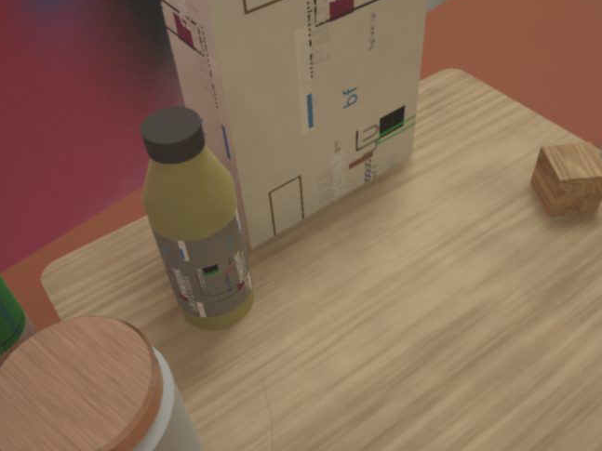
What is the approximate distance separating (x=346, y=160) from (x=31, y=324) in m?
0.241

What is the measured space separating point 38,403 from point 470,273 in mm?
279

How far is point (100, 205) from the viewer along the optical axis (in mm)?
1478

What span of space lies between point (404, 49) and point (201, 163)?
182mm

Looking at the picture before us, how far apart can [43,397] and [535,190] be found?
36.6cm

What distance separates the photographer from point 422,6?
1.310 feet

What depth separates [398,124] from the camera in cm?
45.8

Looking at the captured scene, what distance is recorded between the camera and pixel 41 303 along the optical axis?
41.4 cm

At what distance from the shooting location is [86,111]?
1.751m

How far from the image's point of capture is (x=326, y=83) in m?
0.384

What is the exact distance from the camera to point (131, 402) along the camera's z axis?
9.29 inches

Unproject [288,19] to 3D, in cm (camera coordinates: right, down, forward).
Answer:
(-0.7, -11.5, 33.6)

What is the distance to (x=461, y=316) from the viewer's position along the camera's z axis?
38.6 centimetres

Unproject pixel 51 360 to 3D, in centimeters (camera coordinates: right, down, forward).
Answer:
(-10.3, 5.5, 25.1)

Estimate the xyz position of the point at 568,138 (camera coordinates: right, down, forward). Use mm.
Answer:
(222, -73, 500)

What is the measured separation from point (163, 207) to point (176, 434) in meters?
0.114

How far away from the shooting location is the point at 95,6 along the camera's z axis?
7.195 feet
